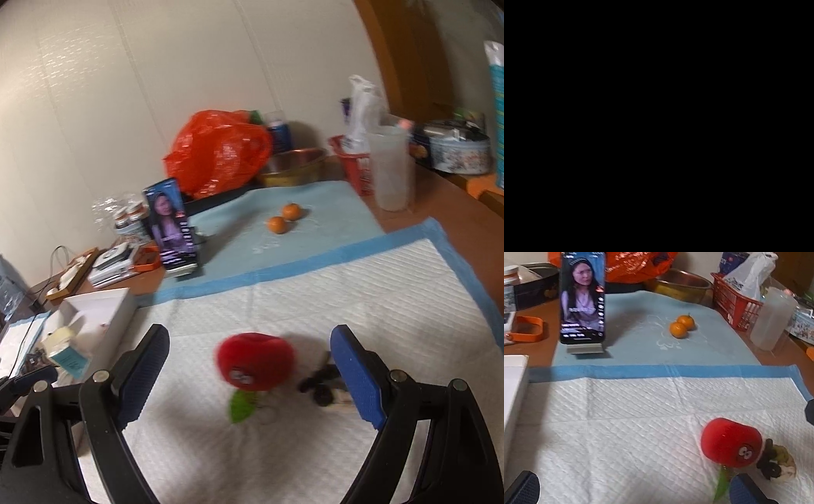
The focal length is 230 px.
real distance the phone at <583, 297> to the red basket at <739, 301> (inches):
14.3
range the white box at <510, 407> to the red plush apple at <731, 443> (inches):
8.8
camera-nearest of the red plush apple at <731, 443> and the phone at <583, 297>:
red plush apple
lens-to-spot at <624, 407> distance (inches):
11.3
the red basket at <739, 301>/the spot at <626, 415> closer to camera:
spot at <626, 415>
